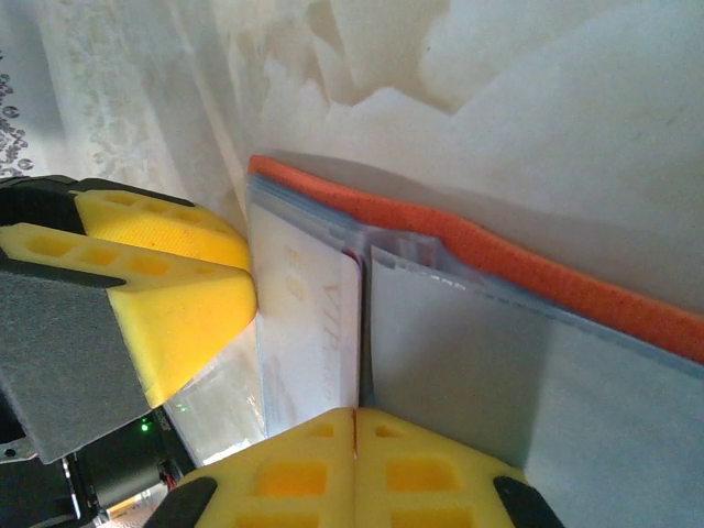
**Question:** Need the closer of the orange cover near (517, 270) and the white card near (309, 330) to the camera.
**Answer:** Closer: the orange cover

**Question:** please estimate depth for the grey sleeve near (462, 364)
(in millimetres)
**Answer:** 69 mm from the camera.

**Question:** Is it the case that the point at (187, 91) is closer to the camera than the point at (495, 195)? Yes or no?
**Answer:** No

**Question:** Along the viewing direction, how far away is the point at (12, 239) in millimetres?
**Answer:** That's 105 mm.

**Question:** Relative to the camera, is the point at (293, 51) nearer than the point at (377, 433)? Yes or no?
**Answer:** No

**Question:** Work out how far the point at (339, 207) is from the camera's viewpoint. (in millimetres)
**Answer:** Close to 94 mm.

